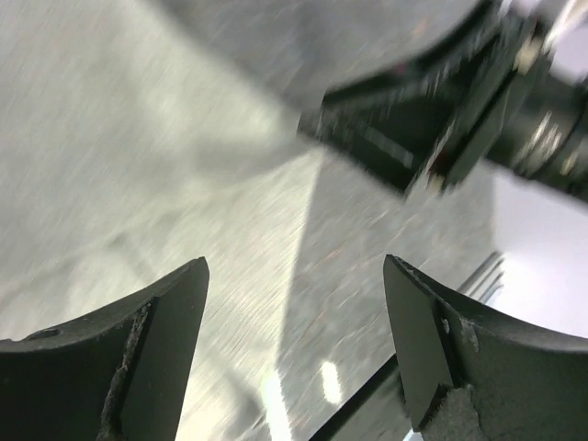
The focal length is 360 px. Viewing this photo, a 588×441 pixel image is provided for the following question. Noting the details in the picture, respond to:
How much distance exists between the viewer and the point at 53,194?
169 millimetres

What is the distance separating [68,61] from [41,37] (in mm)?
13

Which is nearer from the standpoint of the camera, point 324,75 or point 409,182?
point 409,182

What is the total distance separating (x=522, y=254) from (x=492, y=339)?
73.1 centimetres

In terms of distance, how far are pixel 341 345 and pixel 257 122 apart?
0.757 feet

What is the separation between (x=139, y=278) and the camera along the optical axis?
0.662ft

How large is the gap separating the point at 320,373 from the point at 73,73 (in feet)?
0.982

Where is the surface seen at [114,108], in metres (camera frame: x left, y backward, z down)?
(0.095, -0.184, -0.058)

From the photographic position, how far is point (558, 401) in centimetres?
5.4

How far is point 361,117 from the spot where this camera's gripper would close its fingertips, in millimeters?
104

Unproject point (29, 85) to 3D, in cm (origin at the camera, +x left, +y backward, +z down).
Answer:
(12.1, -15.9, -6.1)

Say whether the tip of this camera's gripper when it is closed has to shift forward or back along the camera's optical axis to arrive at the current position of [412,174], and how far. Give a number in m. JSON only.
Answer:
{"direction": "forward", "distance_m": 0.053}

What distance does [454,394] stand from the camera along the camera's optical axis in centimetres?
8.3

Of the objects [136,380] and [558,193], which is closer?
[136,380]

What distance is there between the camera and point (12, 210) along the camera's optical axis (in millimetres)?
159

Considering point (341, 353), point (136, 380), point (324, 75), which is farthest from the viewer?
point (341, 353)

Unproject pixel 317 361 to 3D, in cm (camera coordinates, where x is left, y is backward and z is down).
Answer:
(-1.7, -33.1, 12.9)

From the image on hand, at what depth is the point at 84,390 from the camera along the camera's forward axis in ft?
0.214

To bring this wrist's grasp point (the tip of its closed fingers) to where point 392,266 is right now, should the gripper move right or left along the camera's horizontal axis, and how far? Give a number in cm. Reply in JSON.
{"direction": "right", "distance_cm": 3.7}

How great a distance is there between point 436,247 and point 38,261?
0.449m

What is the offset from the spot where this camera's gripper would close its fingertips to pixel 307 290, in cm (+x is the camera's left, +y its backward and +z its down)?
(-0.9, -16.1, 4.0)

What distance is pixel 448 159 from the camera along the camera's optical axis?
20.0 centimetres

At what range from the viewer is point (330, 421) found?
0.361 metres

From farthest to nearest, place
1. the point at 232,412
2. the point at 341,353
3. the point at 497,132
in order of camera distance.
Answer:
the point at 341,353 > the point at 232,412 > the point at 497,132

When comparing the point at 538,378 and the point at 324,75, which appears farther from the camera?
the point at 324,75

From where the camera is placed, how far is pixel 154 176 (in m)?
0.202

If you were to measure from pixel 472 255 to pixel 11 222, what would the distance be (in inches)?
24.04
